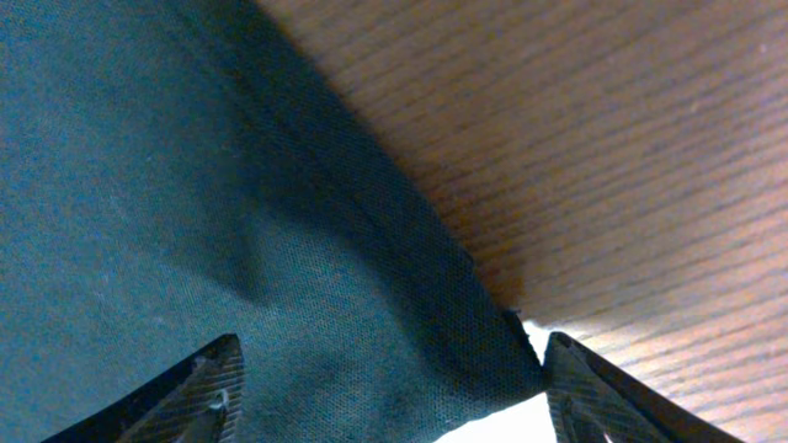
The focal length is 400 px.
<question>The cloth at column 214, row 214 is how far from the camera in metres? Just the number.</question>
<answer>0.105</answer>
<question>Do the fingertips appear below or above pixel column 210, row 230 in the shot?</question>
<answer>below</answer>
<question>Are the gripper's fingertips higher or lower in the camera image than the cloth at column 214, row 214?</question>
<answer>lower</answer>
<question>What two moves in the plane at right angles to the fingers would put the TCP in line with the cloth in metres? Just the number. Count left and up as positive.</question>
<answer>[0.046, 0.029]</answer>
